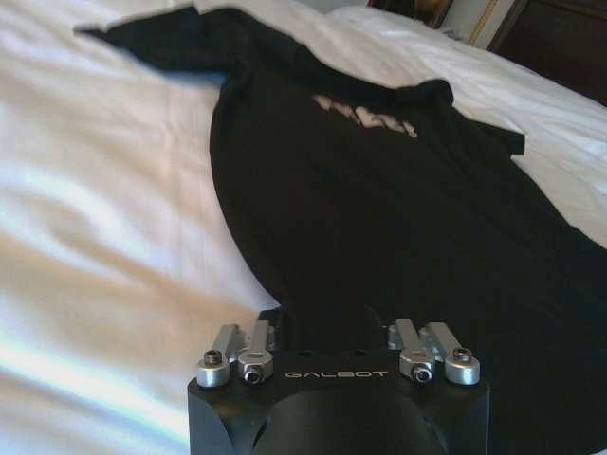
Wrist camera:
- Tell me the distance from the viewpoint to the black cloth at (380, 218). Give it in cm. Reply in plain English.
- It's 32.1cm away.
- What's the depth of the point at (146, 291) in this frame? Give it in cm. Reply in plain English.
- Looks like 19.3cm.
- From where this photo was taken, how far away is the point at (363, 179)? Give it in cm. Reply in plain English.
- 36.3cm or so.
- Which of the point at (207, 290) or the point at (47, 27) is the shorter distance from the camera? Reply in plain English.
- The closer one is the point at (207, 290).
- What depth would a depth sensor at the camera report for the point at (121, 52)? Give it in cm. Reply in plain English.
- Roughly 39.3cm.
